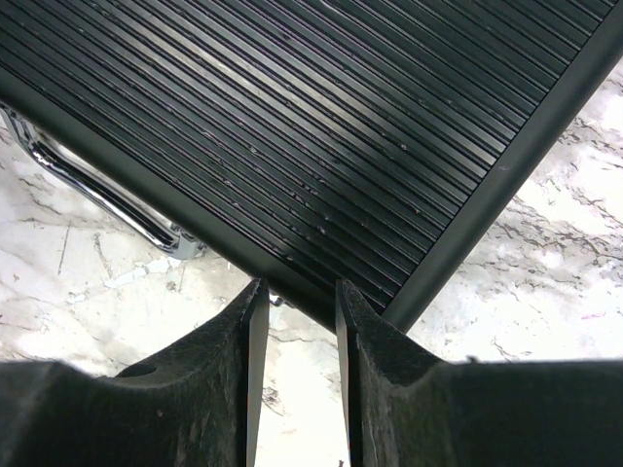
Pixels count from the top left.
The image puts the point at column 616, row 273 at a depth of 19.9 centimetres.
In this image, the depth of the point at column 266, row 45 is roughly 15.0 centimetres.
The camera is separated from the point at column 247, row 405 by 9.8 centimetres.
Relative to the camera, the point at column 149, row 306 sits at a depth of 23.4 centimetres.
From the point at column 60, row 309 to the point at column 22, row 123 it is 10.4 centimetres.
